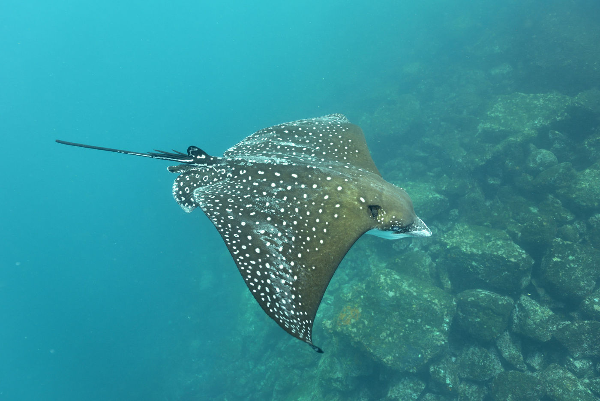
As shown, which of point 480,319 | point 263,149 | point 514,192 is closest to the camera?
point 263,149

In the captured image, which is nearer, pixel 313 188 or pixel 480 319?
pixel 313 188

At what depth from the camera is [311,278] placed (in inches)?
112

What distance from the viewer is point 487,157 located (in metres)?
11.6

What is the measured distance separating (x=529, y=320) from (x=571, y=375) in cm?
134

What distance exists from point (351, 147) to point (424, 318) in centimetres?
636

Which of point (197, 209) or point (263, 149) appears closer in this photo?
point (263, 149)

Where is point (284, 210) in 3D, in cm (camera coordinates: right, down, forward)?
(-22, 15, 354)

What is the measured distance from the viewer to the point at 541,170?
32.5 ft

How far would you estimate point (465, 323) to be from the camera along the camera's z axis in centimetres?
804

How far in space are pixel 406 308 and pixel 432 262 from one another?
263cm

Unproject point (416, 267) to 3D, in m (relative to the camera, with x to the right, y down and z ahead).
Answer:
(4.54, 2.61, 9.69)

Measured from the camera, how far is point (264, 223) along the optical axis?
3.44 m

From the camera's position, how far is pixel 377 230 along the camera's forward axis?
155 inches

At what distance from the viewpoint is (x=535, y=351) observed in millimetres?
7402

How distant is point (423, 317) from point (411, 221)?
5713mm

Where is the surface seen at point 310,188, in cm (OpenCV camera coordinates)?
(16, -19, 379)

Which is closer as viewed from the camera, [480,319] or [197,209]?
[480,319]

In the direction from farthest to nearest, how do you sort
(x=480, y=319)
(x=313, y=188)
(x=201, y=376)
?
(x=201, y=376) > (x=480, y=319) > (x=313, y=188)

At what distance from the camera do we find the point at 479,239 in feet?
29.3

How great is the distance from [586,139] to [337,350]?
1273cm

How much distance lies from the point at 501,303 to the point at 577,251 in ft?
8.83

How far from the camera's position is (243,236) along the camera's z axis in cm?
334
